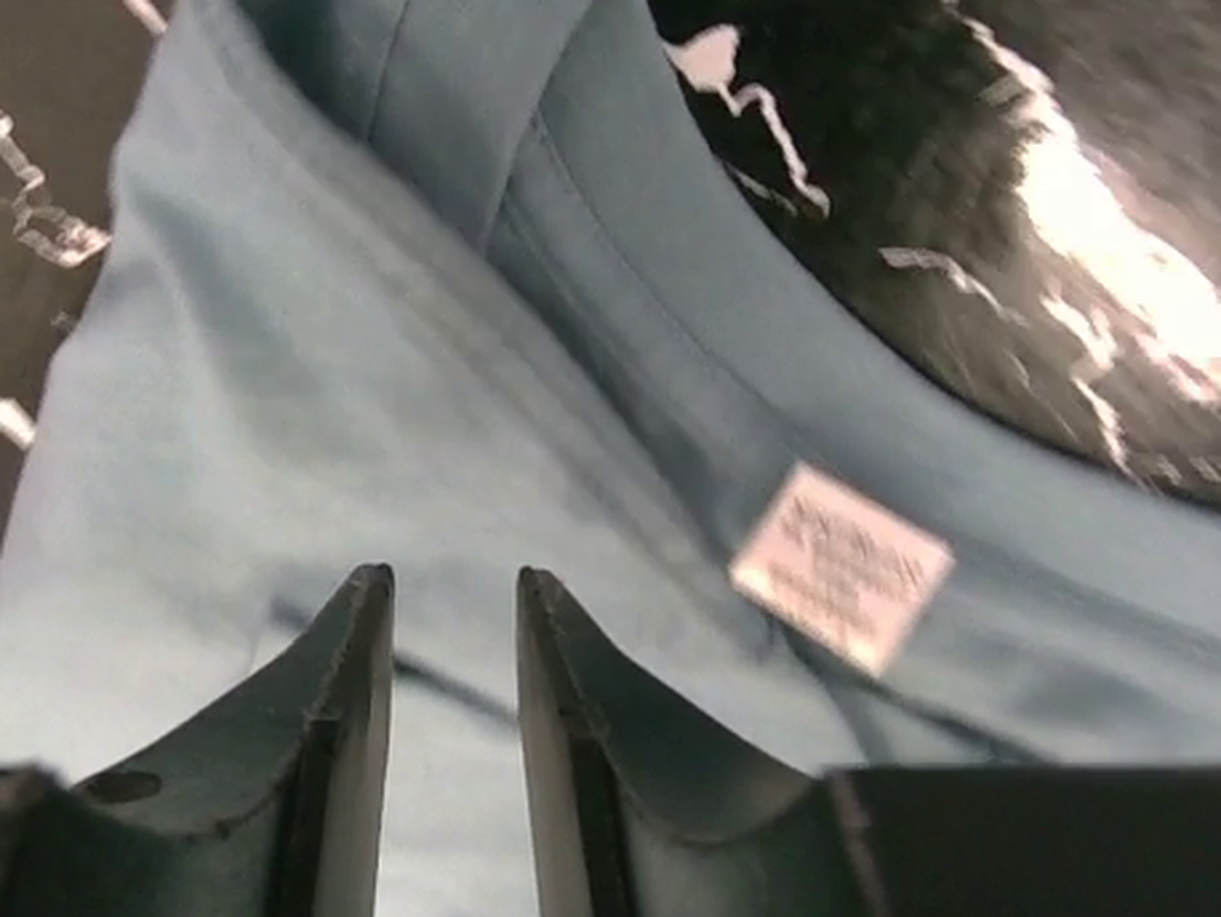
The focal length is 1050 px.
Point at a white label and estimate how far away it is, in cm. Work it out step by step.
Pixel: (835, 563)
Endpoints: (762, 518), (918, 615)
Apparent size = √((918 − 762)² + (615 − 518)²) = 184 px
True size ≈ 2.5 cm
Depth = focal length × true size ÷ apparent size = 1050 × 2.5 ÷ 184 = 14.3 cm
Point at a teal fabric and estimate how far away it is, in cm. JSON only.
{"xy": [443, 310], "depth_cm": 15.2}
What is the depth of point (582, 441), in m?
0.16
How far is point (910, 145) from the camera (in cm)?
12.9
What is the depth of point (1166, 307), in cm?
13.0
